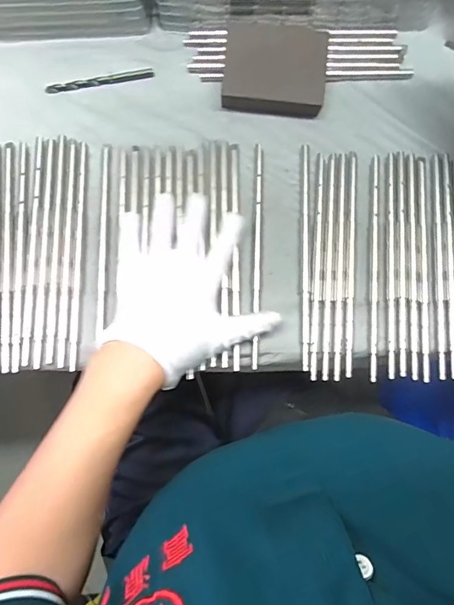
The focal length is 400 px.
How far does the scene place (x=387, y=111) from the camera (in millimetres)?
403

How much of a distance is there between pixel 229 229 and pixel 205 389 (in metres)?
0.247

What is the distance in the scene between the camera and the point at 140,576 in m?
0.206

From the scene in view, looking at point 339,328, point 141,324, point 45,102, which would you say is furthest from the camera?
point 45,102

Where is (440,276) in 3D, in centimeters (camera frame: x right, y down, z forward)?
(19.1, -2.4, 36.3)

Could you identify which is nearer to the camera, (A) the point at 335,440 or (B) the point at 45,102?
(A) the point at 335,440

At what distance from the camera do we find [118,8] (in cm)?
39.9

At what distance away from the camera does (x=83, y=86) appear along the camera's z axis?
15.71 inches

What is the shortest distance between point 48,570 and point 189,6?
19.10 inches

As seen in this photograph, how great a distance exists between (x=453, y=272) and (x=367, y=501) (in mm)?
234

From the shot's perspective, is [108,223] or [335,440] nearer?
[335,440]

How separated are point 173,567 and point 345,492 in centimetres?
9.8

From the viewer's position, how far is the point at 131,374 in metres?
0.272

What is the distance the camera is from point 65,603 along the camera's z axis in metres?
0.258

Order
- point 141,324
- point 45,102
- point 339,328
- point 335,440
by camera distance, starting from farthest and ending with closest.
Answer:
point 45,102
point 339,328
point 141,324
point 335,440

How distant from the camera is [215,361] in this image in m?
0.344

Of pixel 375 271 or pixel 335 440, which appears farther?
pixel 375 271

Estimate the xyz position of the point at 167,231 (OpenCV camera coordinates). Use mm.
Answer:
(-53, -63, 360)

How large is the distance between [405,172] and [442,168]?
0.036m

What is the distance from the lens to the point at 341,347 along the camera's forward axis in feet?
1.142

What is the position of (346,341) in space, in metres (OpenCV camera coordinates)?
(0.103, 0.033, 0.349)

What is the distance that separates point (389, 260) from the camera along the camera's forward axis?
0.365 metres

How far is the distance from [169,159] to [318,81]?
157 millimetres
